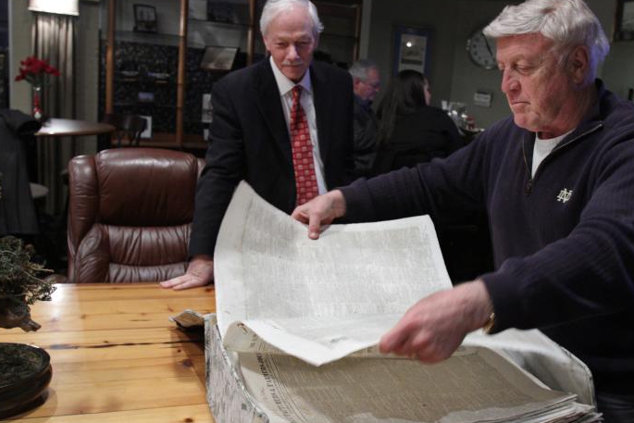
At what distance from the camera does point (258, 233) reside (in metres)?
1.12

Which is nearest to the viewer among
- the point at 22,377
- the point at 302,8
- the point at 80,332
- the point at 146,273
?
the point at 22,377

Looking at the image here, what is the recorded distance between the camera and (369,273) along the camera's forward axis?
44.4 inches

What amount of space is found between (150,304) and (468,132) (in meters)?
5.00

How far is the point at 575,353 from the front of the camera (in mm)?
1139

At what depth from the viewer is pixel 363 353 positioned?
976 millimetres

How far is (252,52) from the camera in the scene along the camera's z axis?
8.07 metres

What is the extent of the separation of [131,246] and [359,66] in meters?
2.70

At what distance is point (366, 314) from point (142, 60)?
7.38m

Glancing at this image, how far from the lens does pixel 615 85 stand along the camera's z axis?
643 cm

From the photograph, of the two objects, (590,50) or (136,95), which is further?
(136,95)

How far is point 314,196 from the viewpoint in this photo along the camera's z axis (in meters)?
2.22

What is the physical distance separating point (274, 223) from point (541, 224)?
452mm

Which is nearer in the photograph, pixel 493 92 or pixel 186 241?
pixel 186 241

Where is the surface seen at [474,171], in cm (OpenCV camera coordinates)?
(33, -8, 143)

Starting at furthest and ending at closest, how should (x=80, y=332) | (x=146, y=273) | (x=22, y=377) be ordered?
(x=146, y=273), (x=80, y=332), (x=22, y=377)

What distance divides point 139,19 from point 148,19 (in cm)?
10

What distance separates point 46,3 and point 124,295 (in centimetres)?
674

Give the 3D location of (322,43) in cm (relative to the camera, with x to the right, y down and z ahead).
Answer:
(7, -196, 819)

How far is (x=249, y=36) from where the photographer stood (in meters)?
8.07

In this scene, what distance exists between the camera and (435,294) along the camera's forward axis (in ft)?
2.46

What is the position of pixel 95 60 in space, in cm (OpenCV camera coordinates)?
(-245, -167, 794)

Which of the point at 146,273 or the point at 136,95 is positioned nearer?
the point at 146,273
